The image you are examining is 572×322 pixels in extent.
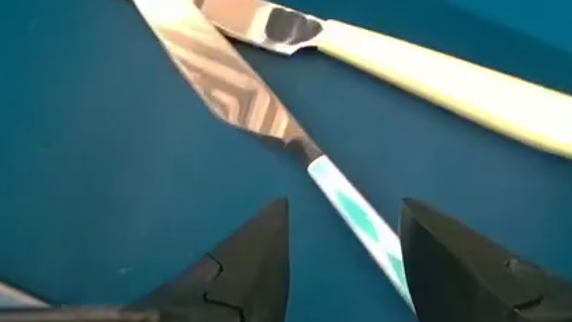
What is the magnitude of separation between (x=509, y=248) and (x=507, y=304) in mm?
93

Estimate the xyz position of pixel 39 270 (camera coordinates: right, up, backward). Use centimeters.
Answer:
(-7.0, -3.1, -13.0)

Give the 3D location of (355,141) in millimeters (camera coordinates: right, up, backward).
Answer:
(22, 6, -141)

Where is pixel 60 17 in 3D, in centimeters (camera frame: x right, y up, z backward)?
(-7.0, 4.5, -13.8)

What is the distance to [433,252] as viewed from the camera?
3.31 inches

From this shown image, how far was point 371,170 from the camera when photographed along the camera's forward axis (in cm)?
14.1

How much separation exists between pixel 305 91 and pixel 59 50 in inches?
3.03

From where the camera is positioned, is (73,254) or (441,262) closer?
(441,262)

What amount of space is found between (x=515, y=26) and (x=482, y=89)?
0.03 metres

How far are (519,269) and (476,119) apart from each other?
3.35 inches

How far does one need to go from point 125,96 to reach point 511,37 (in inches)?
5.11

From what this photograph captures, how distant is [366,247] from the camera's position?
0.14 metres

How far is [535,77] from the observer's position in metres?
0.15

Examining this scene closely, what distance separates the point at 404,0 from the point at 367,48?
0.079 feet

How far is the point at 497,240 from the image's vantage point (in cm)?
14.2

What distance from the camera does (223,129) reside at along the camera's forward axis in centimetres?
13.9

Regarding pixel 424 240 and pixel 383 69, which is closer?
pixel 424 240

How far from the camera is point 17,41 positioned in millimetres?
137

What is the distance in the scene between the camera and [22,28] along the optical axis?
13.7 centimetres

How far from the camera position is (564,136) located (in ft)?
0.46

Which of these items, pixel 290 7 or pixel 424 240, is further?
pixel 290 7
